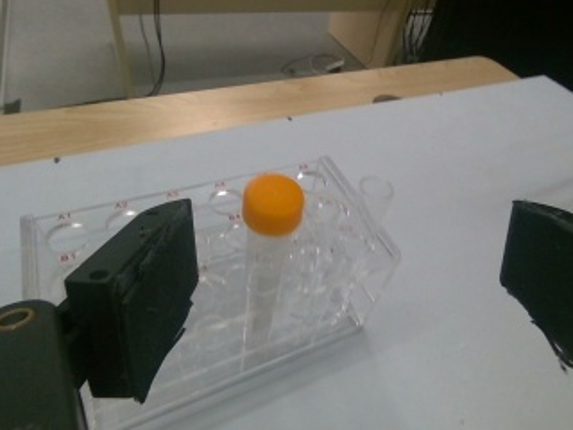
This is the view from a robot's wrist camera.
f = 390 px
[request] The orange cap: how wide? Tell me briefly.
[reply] Probably around 2.0 centimeters.
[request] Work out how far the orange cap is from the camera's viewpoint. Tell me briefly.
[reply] Somewhere near 13.1 centimeters.
